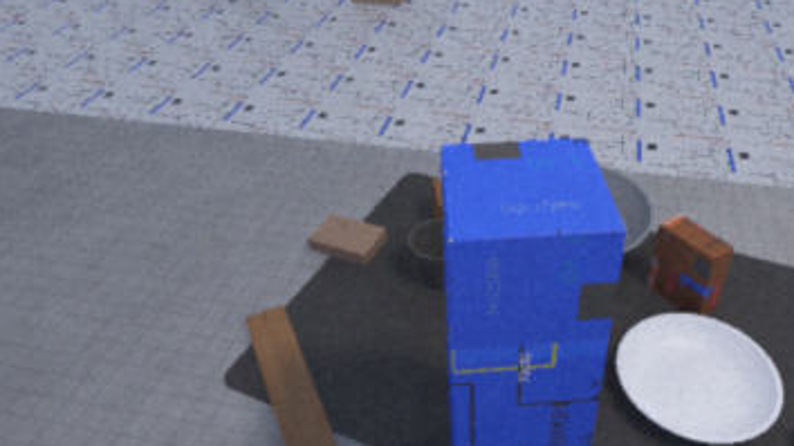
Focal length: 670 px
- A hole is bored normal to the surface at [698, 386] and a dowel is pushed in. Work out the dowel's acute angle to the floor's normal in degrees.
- 0°
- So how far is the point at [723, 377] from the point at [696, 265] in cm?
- 8.0 cm
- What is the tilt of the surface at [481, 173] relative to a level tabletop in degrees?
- 0°
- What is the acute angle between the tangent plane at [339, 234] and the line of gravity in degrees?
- 89°
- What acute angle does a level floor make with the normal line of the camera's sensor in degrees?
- 39°
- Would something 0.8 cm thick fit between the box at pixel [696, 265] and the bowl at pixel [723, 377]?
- yes
